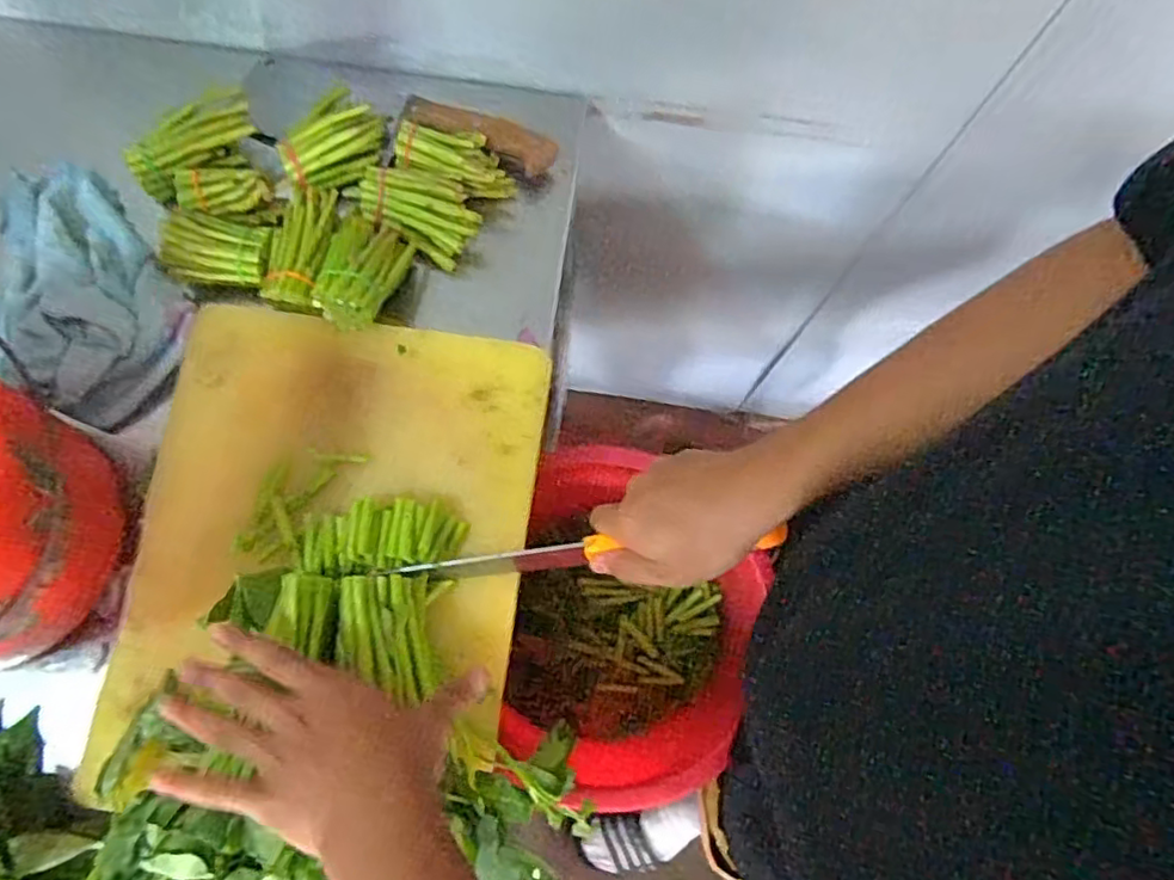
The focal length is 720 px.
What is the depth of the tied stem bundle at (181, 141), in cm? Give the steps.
Edges: (139, 184), (245, 95)
Real span ≈ 11.8 cm
Apparent span = √((245 − 139)² + (184 − 95)²) = 138 px
Distance from the camera = focal length × real span ÷ apparent span = 720 × 11.8 ÷ 138 = 61.6 cm
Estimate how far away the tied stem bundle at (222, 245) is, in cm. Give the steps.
Edges: (158, 241), (267, 260)
Real span ≈ 9.2 cm
Apparent span = √((267 − 158)² + (260 − 241)²) = 111 px
Distance from the camera = focal length × real span ÷ apparent span = 720 × 9.2 ÷ 111 = 59.7 cm
